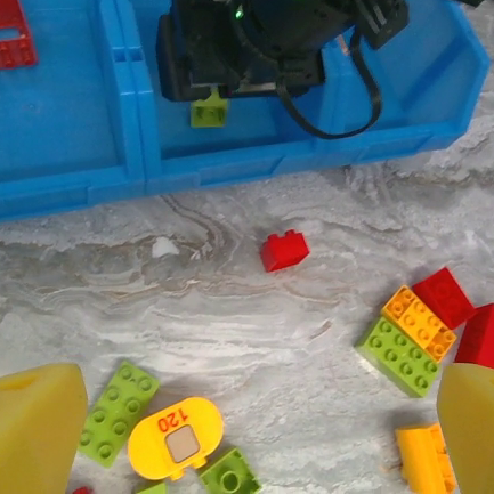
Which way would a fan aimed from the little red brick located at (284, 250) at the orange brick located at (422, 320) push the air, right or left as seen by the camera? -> right
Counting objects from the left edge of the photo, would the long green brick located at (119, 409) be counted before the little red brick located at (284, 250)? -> yes
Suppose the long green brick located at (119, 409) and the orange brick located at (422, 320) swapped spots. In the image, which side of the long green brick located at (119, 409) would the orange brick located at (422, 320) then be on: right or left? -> left
